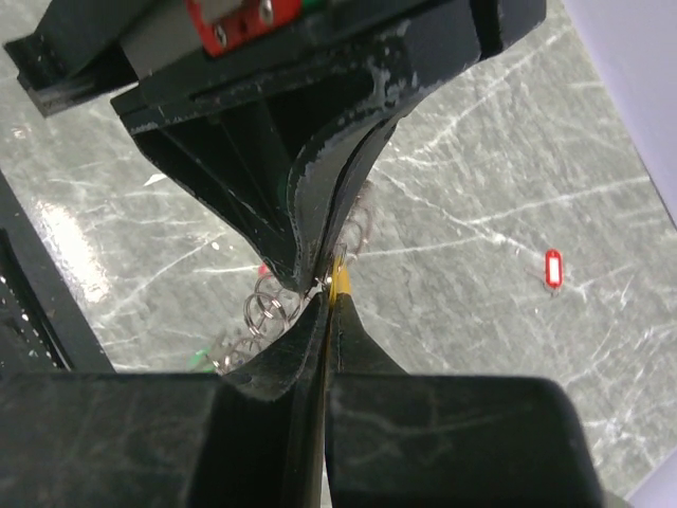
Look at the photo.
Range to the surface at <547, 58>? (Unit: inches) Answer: 22.0 in, roughly.
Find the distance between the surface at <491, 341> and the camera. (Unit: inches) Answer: 19.4 in.
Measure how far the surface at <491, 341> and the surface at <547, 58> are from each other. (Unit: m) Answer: They're about 0.388 m apart.
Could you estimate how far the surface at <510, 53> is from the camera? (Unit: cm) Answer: Estimated at 54.4 cm.
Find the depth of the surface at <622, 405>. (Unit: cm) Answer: It's roughly 53.5 cm from the lens.
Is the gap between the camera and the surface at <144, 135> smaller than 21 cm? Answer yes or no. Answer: yes
